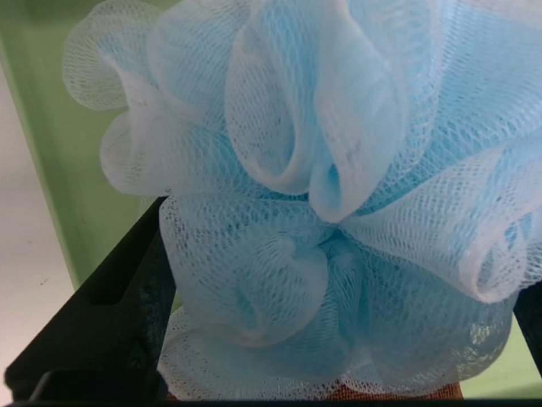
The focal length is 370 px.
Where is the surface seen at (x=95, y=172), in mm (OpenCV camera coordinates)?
(-76, -14, 165)

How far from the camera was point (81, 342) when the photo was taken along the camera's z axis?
0.224 ft

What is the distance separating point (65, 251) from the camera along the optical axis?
0.168m

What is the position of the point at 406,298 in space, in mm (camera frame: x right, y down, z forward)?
(29, 20, 74)

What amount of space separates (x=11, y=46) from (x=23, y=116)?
0.027 meters

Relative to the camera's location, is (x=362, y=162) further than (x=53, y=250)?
No

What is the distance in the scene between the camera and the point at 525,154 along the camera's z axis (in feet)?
0.203

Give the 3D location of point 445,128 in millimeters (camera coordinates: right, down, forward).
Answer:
(32, -14, 64)

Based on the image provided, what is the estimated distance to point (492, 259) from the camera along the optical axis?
6.3 cm

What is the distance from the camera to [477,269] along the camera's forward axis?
2.46 inches

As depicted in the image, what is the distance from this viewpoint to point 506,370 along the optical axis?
0.624 feet

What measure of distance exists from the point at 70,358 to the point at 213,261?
0.030m

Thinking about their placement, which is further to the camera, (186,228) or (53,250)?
(53,250)

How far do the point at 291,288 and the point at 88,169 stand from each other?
0.126m

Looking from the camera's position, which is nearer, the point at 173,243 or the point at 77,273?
the point at 173,243

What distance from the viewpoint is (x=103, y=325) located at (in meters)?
0.071

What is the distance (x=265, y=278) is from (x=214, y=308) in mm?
14

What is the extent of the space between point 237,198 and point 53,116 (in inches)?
4.79

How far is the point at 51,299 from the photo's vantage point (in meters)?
0.179

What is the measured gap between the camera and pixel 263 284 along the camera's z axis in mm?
77

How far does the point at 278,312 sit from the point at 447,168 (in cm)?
4.4
